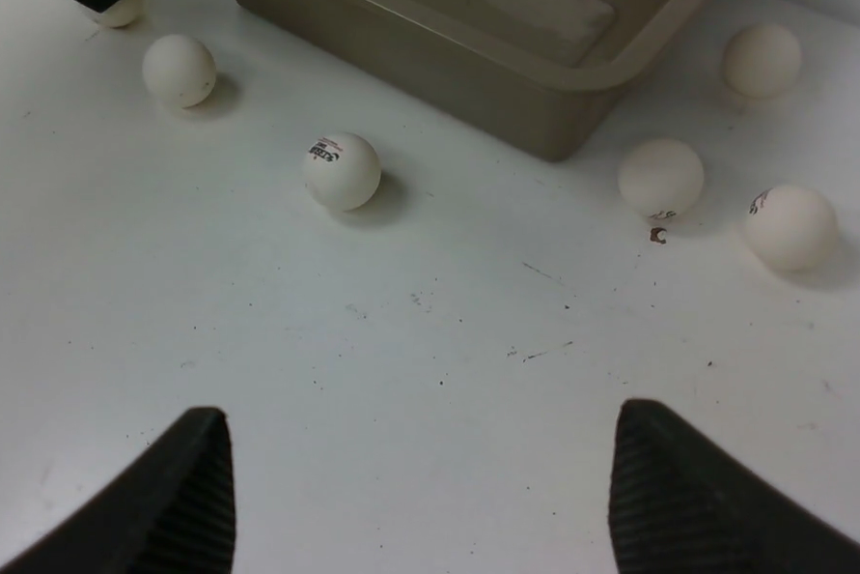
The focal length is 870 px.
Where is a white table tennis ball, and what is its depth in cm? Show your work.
Location: (341, 166)
Edges: (336, 132), (347, 210)
Apparent size = √((347 - 336)² + (210 - 132)²) = 79 px
Actual size ≈ 3.9 cm
Distance from the camera = focal length · actual size / apparent size = 870 · 3.9 / 79 = 42.9 cm
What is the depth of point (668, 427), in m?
0.105
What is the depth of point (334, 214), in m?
0.459
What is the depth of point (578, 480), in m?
0.370
